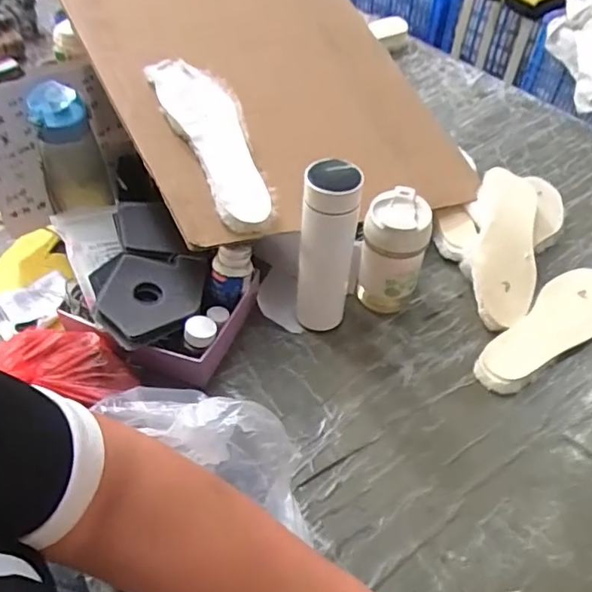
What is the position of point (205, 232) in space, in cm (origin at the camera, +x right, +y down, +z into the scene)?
(-10.1, -7.1, 63.5)

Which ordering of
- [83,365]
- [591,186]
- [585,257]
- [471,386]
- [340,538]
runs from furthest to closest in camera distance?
1. [591,186]
2. [585,257]
3. [471,386]
4. [83,365]
5. [340,538]

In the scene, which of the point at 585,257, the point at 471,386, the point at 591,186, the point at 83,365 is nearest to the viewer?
the point at 83,365

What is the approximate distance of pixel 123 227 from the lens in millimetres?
716

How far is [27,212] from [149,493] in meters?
0.572

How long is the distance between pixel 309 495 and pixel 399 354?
23.0 centimetres

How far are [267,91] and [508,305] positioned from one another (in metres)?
0.655

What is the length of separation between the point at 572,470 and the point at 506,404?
0.102 meters

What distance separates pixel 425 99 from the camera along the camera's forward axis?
112.2 cm

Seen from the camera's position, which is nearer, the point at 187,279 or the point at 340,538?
the point at 340,538

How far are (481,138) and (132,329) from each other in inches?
29.96

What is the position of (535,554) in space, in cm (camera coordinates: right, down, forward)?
(24.5, 26.5, 55.9)

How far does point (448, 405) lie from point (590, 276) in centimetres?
30.7

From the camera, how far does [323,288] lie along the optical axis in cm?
69.7

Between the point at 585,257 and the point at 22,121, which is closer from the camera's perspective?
the point at 22,121

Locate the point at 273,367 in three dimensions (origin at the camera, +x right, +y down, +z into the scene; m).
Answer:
(-0.028, 0.091, 0.703)

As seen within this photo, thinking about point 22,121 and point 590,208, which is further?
point 590,208

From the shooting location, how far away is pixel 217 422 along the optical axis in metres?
0.361

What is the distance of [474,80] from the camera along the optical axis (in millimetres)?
1166

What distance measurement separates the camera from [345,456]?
0.633 meters

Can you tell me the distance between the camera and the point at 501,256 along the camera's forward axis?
30.57 inches

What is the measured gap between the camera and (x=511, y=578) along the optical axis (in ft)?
1.776

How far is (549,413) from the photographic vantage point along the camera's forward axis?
671 mm
